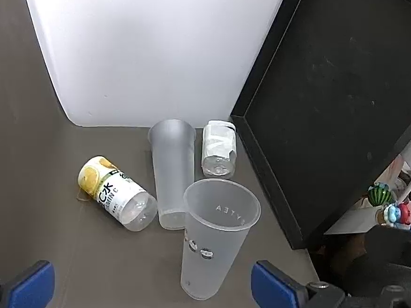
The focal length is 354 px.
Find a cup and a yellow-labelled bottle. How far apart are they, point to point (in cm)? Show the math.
Cup: pixel (216, 237), depth ≈ 35.2 cm
Yellow-labelled bottle: pixel (116, 192), depth ≈ 49.8 cm
Gap across the image ≈ 12.3 cm
Depth gap = 49.8 − 35.2 = 14.6 cm
Straight-line distance = √(gap across the image² + depth gap²) = √(12.3² + 14.6²) = 19.1 cm
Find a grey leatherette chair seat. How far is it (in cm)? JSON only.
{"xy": [110, 291], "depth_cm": 44.5}
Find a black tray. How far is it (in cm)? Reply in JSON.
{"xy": [356, 89], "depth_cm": 44.2}
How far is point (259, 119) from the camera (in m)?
0.692
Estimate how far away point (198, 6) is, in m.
0.554
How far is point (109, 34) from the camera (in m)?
0.577
